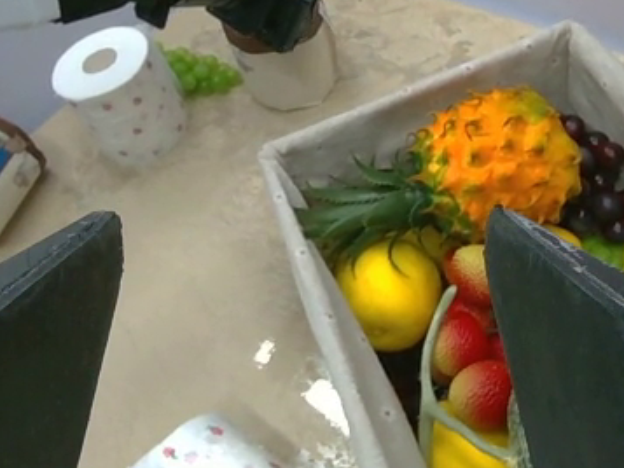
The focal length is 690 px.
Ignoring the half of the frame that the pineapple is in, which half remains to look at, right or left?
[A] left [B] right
A
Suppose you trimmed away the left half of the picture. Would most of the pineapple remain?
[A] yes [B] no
A
